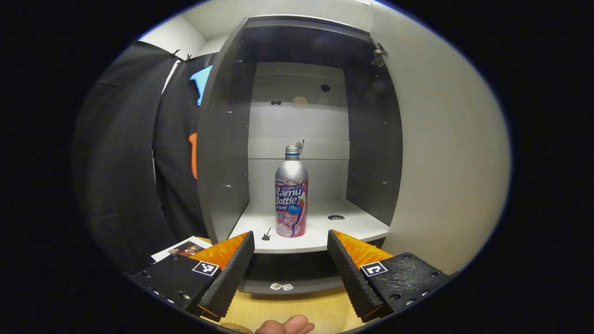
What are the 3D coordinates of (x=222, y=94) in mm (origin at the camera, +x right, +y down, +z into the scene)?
(-127, -146, 205)

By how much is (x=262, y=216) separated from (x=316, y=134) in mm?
332

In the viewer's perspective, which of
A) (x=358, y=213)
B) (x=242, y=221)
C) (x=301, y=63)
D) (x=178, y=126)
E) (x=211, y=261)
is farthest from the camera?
(x=178, y=126)

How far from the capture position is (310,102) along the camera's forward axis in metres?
0.468

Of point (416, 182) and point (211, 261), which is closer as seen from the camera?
point (211, 261)

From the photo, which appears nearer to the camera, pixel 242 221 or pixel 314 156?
pixel 242 221

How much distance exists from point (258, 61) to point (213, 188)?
555mm

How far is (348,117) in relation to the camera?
0.483 metres

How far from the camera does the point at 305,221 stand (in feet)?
0.891

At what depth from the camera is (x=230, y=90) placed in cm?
23.6

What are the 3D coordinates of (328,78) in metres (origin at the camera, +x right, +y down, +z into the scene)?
(0.127, -0.399, 0.468)

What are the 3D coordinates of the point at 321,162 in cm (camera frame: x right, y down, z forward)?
(8.4, -2.6, 49.0)

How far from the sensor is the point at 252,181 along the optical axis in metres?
0.469

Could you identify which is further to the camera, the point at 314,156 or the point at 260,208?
the point at 314,156

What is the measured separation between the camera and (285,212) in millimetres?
255

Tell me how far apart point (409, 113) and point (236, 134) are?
0.379 metres

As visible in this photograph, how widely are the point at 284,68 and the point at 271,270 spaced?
769mm

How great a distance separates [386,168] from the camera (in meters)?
0.294

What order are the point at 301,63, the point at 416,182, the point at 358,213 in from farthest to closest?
the point at 301,63, the point at 358,213, the point at 416,182

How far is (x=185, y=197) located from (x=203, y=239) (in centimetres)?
24.6

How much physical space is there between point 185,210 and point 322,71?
0.959 m

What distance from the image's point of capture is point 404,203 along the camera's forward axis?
0.224 m

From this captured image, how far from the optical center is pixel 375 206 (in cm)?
32.8
